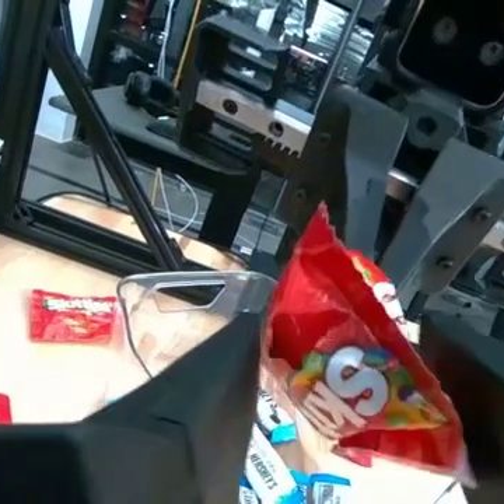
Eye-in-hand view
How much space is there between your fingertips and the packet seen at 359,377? Around 2.2 cm, I'd say.
